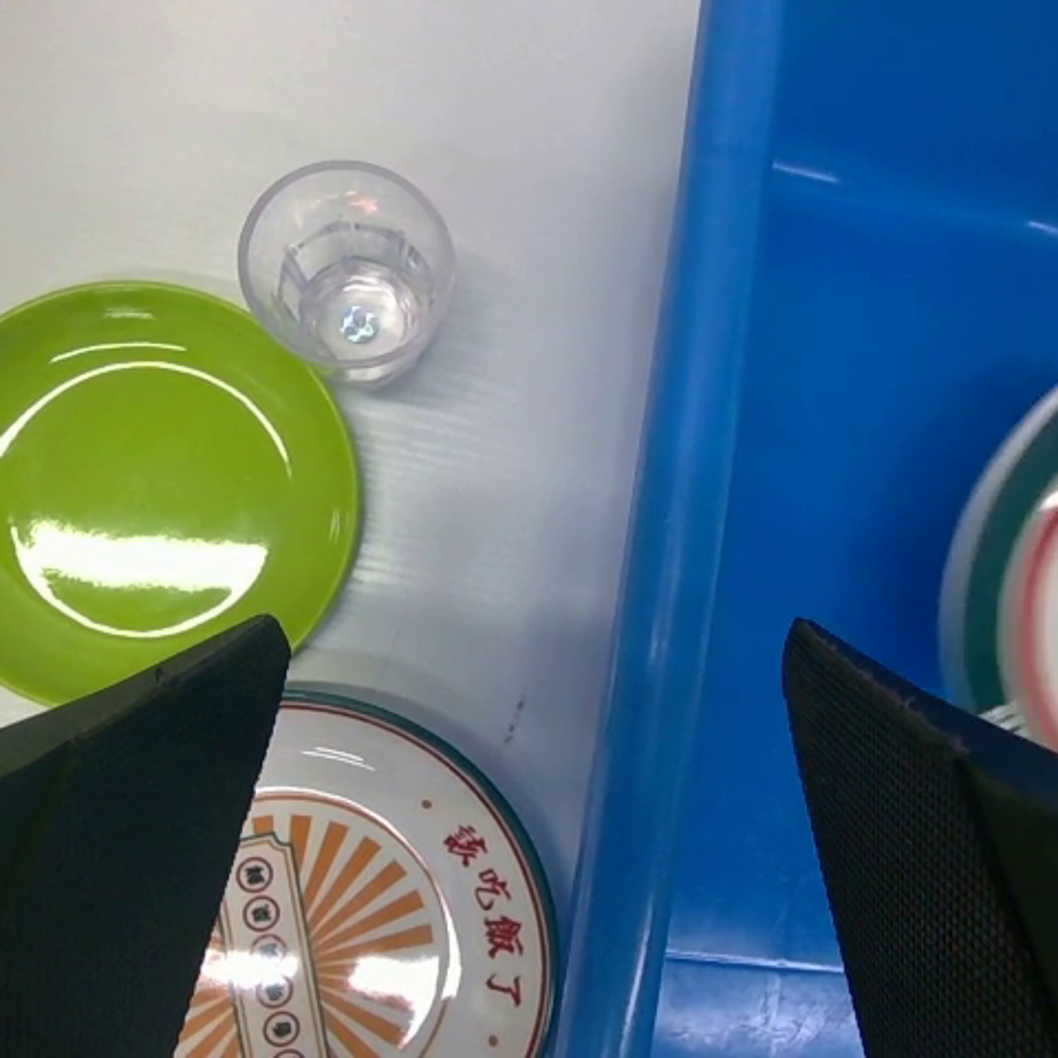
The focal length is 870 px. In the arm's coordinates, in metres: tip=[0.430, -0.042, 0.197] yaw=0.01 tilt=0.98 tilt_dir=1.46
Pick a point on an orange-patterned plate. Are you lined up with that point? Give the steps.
Orange-patterned plate: pixel (384, 924)
Where the gripper would land if lowered straight down: (461, 623)
Gap right in the picture ≈ -0.026 m
Gap up in the picture ≈ -0.110 m
Picture right, in the arm's axes = (cos(yaw), sin(yaw)) = (cos(0.01), sin(0.01)) = (1.000, 0.010)
Picture up, in the arm's axes = (-sin(yaw), cos(yaw)) = (-0.010, 1.000)
Move = gap right × picture right + gap up × picture up = -0.026 × (1.000, 0.010) + (-0.110) × (-0.010, 1.000) = (-0.025, -0.110) m
Target = tip + move = (0.430, -0.042) + (-0.025, -0.110) = (0.405, -0.152) m
Length of the move = √((-0.025)² + (-0.110)²) = 0.113 m
Lined up (within 0.02 m)? 0.113 ≥ 0.02, so no
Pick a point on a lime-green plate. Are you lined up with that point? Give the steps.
Lime-green plate: pixel (126, 479)
Where the gripper would land if lowered straight down: (461, 623)
Gap right in the picture ≈ -0.122 m
Gap up in the picture ≈ 0.050 m
Picture right, in the arm's axes = (cos(yaw), sin(yaw)) = (cos(0.01), sin(0.01)) = (1.000, 0.010)
Picture up, in the arm's axes = (-sin(yaw), cos(yaw)) = (-0.010, 1.000)
Move = gap right × picture right + gap up × picture up = -0.122 × (1.000, 0.010) + 0.050 × (-0.010, 1.000) = (-0.122, 0.049) m
Target = tip + move = (0.430, -0.042) + (-0.122, 0.049) = (0.308, 0.007) m
Length of the move = √((-0.122)² + 0.049²) = 0.131 m
Lined up (within 0.02 m)? 0.131 ≥ 0.02, so no
